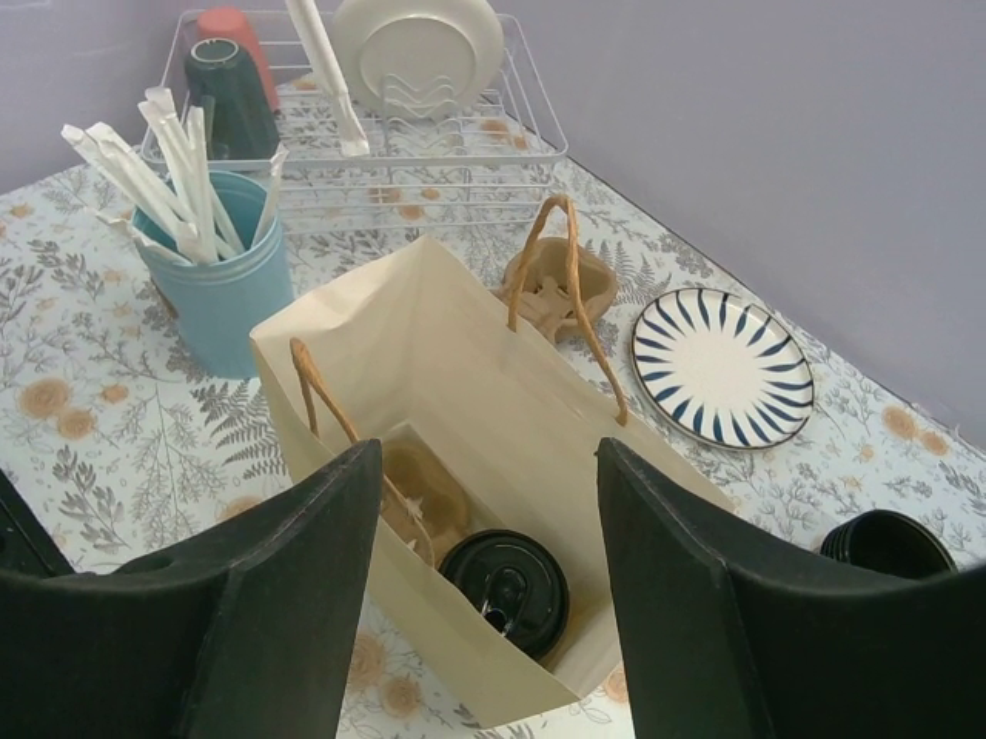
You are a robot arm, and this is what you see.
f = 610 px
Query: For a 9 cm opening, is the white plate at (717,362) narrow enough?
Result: no
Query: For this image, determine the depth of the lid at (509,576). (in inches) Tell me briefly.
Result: From the lens, the lid at (509,576) is about 15.6 in away.
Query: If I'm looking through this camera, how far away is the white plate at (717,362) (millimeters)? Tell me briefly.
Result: Seen from the camera, the white plate at (717,362) lies at a depth of 655 mm.
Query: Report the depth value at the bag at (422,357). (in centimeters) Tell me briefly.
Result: Seen from the camera, the bag at (422,357) lies at a depth of 40.5 cm.
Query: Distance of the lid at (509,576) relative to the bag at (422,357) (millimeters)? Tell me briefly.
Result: Measured in 3D, the distance from the bag at (422,357) to the lid at (509,576) is 155 mm.
